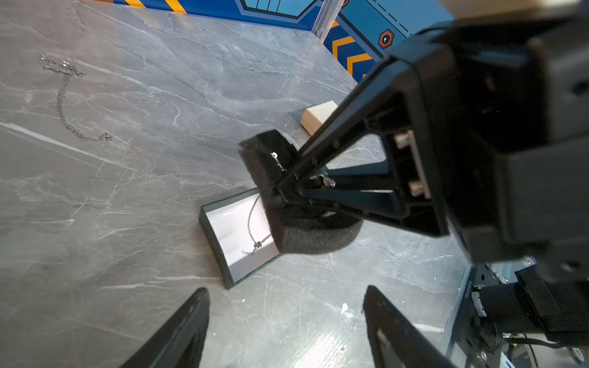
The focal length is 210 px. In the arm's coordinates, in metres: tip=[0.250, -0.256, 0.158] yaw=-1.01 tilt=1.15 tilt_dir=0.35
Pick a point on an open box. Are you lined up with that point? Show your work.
Open box: pixel (225, 224)
Where the gripper would land if lowered vertically: (226, 322)
Error right in the image ≈ -0.018 m
Error up in the image ≈ 0.092 m
Image right, in the arm's axes = (cos(yaw), sin(yaw)) = (cos(-1.01), sin(-1.01)) = (0.532, -0.847)
Image up, in the arm's axes = (-sin(yaw), cos(yaw)) = (0.847, 0.532)
Move = error right × image right + error up × image up = -0.018 × (0.532, -0.847) + 0.092 × (0.847, 0.532) = (0.068, 0.064) m
Goal = tip + move = (0.250, -0.256) + (0.068, 0.064) = (0.318, -0.192) m
Length of the move = √(0.068² + 0.064²) = 0.093 m
Lined up (within 0.02 m)? 0.093 ≥ 0.02, so no
